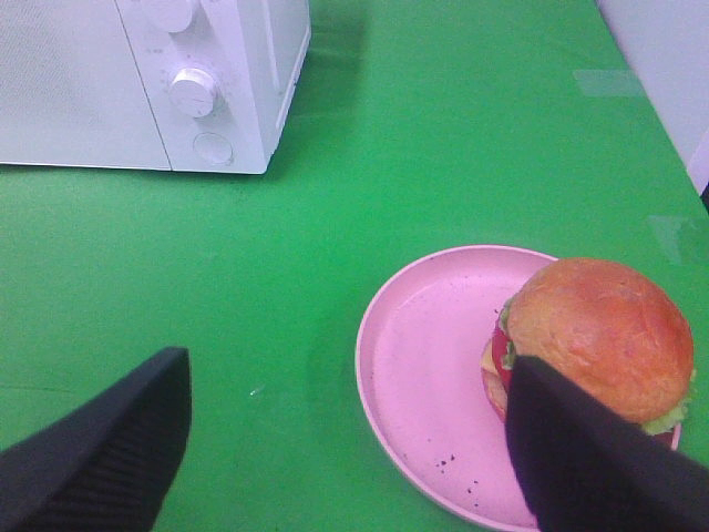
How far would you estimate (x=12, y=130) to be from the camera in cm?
51.0

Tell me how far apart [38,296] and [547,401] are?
0.453m

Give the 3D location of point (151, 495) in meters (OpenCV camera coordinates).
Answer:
(-0.035, 0.043, 0.096)

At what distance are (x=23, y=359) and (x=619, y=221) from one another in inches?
19.68

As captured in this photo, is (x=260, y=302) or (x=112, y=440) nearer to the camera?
(x=112, y=440)

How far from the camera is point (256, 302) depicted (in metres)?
0.445

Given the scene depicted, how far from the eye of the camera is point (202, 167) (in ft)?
1.717

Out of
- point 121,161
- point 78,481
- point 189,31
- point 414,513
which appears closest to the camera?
point 78,481

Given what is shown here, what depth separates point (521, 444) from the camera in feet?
0.386

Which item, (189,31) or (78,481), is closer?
(78,481)

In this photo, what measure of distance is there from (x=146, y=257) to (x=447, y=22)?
51.2 centimetres

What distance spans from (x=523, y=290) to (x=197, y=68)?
30.4 centimetres

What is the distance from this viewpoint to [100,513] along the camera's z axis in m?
0.072

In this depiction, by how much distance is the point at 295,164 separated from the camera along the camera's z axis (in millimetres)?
557

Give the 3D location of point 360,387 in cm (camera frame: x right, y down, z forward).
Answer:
(0.4, 9.4, 36.8)

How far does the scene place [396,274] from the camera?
0.462 meters

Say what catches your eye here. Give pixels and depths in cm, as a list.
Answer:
- burger (600,328): 30.7 cm
- pink plate (427,366): 39.9 cm

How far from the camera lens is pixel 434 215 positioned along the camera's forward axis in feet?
1.663
